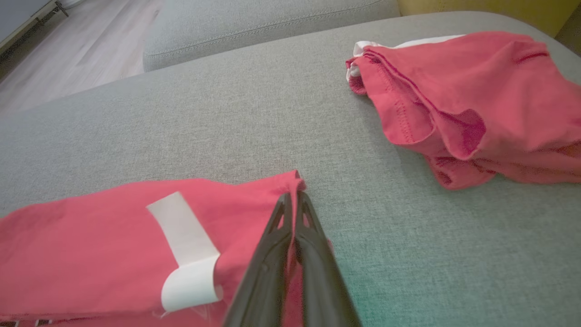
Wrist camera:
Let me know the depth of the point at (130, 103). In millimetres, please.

264 millimetres

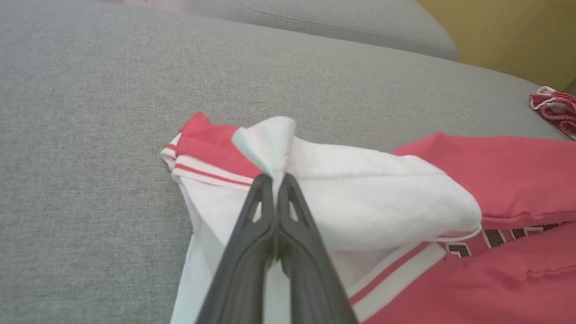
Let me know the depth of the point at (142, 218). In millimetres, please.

156 millimetres

